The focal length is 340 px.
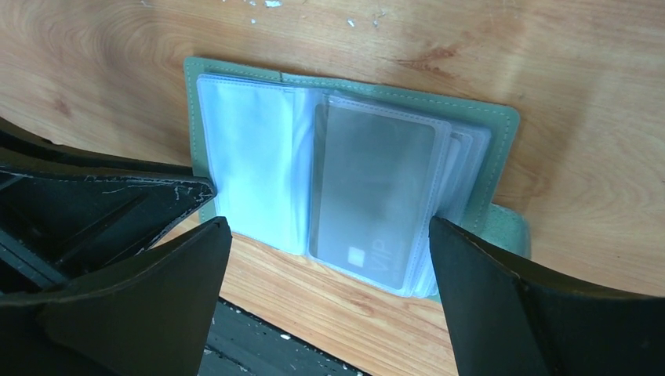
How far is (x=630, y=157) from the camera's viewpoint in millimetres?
120

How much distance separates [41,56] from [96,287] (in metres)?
0.24

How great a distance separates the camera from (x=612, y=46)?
0.11 metres

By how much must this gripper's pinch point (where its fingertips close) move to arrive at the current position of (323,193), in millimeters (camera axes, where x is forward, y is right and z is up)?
(18, 3, 15)

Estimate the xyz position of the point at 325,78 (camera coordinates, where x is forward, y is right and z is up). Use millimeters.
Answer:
(153, -2, 49)

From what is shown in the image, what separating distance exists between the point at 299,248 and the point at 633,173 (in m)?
0.15

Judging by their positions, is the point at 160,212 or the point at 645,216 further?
the point at 160,212

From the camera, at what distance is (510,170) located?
13.8cm

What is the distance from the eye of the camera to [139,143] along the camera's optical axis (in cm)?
22.7

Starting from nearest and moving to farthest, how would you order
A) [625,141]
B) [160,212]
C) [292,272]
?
[625,141], [160,212], [292,272]

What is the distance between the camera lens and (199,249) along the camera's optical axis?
0.380 ft

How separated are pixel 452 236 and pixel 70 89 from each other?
0.873 ft

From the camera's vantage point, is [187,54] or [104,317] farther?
[187,54]

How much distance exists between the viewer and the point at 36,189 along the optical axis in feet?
0.48

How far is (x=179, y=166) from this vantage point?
200 millimetres

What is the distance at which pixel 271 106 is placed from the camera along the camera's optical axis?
158 millimetres

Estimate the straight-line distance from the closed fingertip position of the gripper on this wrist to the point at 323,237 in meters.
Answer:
0.03

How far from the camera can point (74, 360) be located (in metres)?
0.06

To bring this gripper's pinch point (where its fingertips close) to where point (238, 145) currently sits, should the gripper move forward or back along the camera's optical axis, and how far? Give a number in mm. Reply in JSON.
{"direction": "forward", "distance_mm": 27}

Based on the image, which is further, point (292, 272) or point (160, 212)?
point (292, 272)

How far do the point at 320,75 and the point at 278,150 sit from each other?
0.04 meters

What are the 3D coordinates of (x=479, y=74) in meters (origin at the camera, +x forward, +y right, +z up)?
(0.128, 0.058, 0.043)

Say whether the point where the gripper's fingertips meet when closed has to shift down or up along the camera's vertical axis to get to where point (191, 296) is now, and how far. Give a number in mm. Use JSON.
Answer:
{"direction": "down", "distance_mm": 18}

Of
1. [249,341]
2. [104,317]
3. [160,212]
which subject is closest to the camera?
[104,317]

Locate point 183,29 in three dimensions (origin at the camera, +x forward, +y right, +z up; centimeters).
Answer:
(17.5, -7.6, 8.2)

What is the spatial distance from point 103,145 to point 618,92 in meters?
0.29

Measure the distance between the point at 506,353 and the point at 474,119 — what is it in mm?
86
